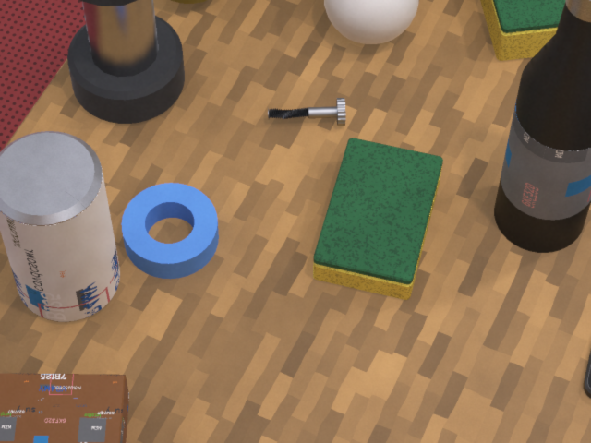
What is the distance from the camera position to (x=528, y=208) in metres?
0.973

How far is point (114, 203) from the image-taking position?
103.0cm

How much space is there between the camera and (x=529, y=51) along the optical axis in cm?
108.9

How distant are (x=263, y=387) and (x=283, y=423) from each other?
27 mm

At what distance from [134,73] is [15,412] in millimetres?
254

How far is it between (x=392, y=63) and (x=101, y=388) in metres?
0.329

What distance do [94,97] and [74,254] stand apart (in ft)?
0.541

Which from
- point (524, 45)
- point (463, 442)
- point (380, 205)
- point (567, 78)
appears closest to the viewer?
point (567, 78)

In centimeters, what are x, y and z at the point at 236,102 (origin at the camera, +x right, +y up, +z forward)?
(-4.1, 8.2, 107.6)

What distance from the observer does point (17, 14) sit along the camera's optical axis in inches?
80.03

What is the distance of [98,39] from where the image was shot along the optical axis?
1.016 metres

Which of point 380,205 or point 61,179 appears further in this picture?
point 380,205

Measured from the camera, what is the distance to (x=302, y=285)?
997 mm

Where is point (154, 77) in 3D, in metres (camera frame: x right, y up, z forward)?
(-0.095, 0.097, 1.043)

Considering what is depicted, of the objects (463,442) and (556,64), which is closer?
(556,64)

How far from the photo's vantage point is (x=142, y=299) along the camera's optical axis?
0.991 metres

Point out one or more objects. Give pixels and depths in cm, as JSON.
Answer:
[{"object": "sponge", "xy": [378, 219], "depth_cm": 99.3}]

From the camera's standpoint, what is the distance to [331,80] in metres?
1.086
